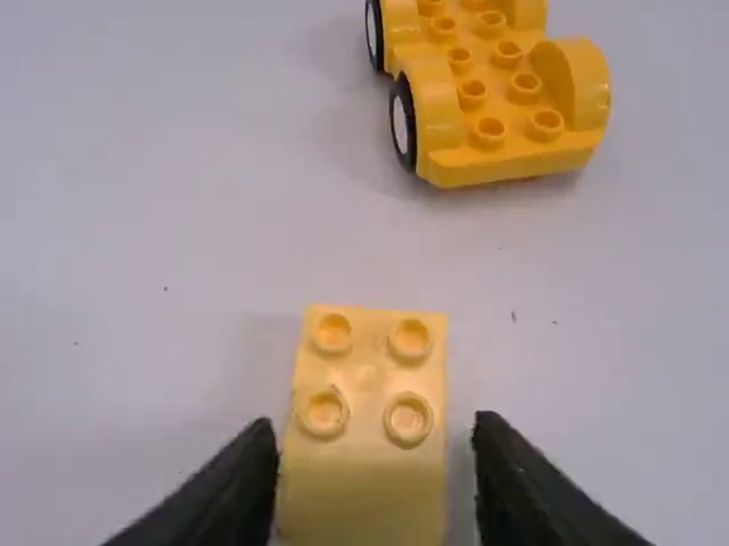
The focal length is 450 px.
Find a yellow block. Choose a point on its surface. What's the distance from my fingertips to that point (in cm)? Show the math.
Where the fingertips would meet: at (376, 438), depth ≈ 9.5 cm
Yellow block: at (362, 460), depth ≈ 8.1 cm
Ahead = object depth - fingertip depth = 8.1 - 9.5 = -1.4 cm
Right of the fingertips ≈ -0.3 cm
Down from the fingertips ≈ -0.1 cm
Distance = sqrt(ahead^2 + right^2 + down^2) = sqrt((-1.4)^2 + (-0.3)^2 + (-0.1)^2) = 1.4 cm
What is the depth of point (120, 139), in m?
0.151
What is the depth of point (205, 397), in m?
0.109
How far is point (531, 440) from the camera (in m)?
0.103
